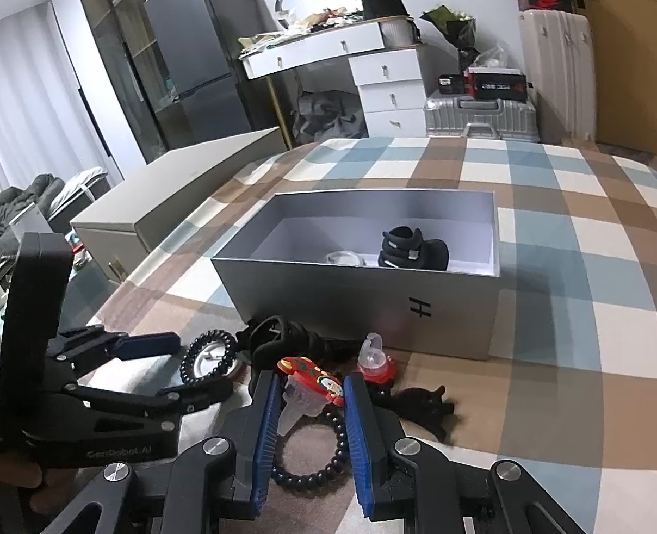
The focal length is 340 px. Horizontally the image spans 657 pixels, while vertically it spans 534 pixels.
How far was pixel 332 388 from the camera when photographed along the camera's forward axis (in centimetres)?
11.4

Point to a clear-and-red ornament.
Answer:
(309, 385)

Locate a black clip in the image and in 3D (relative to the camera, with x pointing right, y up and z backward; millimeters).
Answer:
(428, 404), at (53, -71, -159)

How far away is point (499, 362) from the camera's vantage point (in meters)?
0.18

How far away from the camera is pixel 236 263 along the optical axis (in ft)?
0.71

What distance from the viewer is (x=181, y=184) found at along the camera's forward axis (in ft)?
1.59

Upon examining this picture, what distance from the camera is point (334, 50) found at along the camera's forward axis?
1.40m

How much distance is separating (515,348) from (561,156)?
378 millimetres

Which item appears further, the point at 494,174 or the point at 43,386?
the point at 494,174

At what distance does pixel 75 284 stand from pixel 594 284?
3.285 feet

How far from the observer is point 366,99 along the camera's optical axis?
155.0 cm

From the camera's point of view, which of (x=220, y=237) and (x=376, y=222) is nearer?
(x=376, y=222)

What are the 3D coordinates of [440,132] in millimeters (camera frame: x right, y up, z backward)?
(471, 569, -1273)

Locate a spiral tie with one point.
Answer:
(311, 461)

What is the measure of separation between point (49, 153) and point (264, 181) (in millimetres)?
3052

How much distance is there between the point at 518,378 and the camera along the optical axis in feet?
0.55

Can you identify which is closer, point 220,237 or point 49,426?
point 49,426

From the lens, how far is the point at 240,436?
0.250ft

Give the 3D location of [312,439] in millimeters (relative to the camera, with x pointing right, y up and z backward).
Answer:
(-8, -95, -168)

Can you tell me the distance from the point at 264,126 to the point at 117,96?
1.50m
